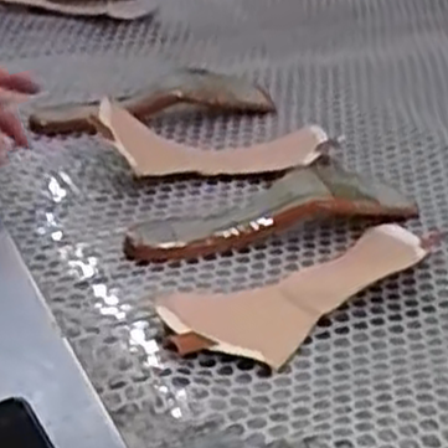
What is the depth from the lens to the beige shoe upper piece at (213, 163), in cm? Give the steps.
Opposite edges: (97, 123), (326, 151)
True size across the view ≈ 21.8 cm
Size in the image = √((326 - 97)² + (151 - 123)²) = 231 px
Focal length ≈ 980 px
Depth = focal length · true size / size in the image = 980 · 21.8 / 231 = 92.5 cm
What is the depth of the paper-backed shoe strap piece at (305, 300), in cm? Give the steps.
Opposite edges: (168, 336), (430, 249)
True size across the view ≈ 20.5 cm
Size in the image = √((430 - 168)² + (336 - 249)²) = 276 px
Depth = focal length · true size / size in the image = 980 · 20.5 / 276 = 72.8 cm
